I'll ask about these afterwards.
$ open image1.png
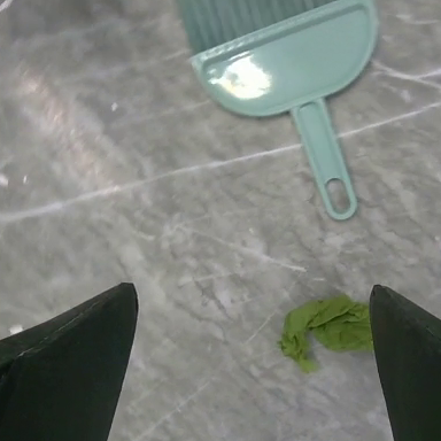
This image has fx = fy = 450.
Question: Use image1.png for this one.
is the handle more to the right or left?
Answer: Right.

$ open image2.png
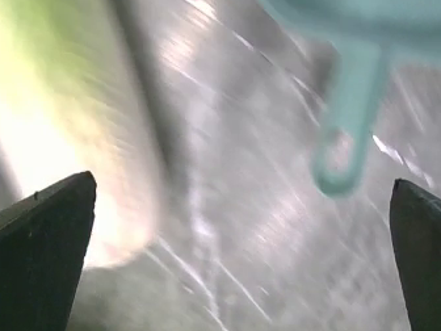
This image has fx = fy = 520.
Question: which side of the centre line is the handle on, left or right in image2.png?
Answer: Right.

